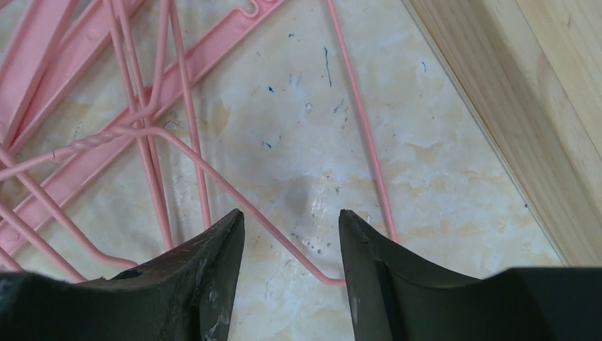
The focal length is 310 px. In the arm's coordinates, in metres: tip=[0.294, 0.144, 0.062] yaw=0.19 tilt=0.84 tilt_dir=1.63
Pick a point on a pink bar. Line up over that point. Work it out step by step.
Pink bar: pixel (80, 170)
Going straight down, the gripper lands at: (282, 201)
Error right in the picture ~ -0.114 m
Error up in the picture ~ 0.020 m
Picture right, in the arm's axes = (cos(yaw), sin(yaw)) = (cos(0.19), sin(0.19)) = (0.982, 0.189)
Picture up, in the arm's axes = (-sin(yaw), cos(yaw)) = (-0.189, 0.982)
Move = error right * picture right + error up * picture up = -0.114 * (0.982, 0.189) + 0.020 * (-0.189, 0.982) = (-0.116, -0.002) m
New position = tip + move = (0.294, 0.144) + (-0.116, -0.002) = (0.178, 0.142) m
Length of the move = sqrt((-0.116)**2 + (-0.002)**2) = 0.116 m
Lined up to begin with (within 0.02 m)? 0.116 >= 0.02, so no
